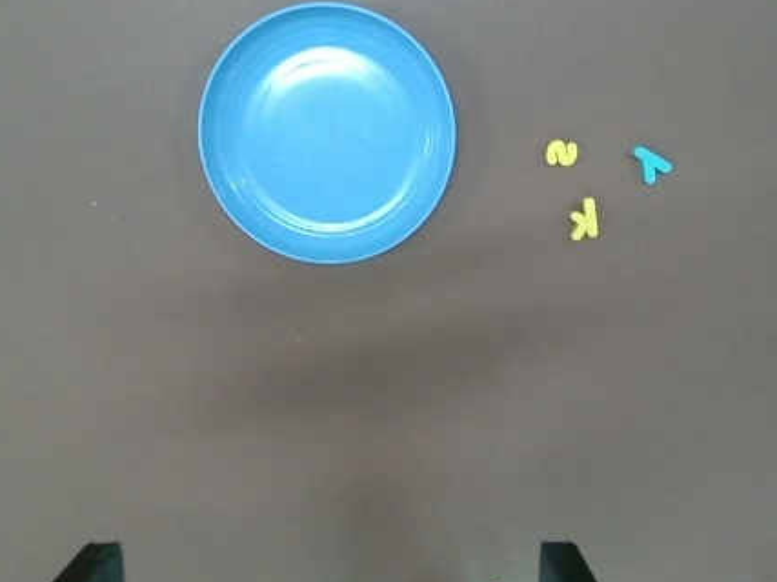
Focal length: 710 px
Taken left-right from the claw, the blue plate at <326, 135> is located 3.2 centimeters to the left.
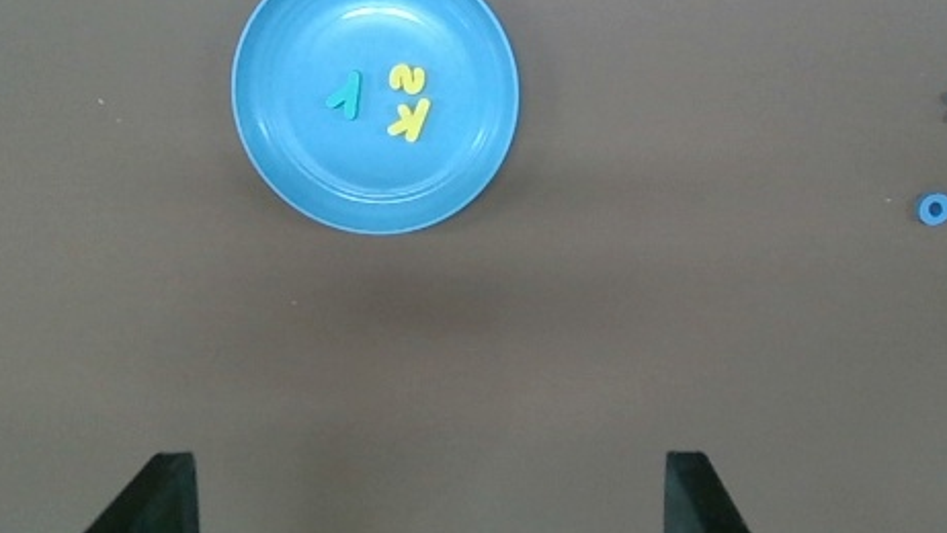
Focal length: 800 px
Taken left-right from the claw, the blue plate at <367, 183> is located 7.5 centimeters to the left.
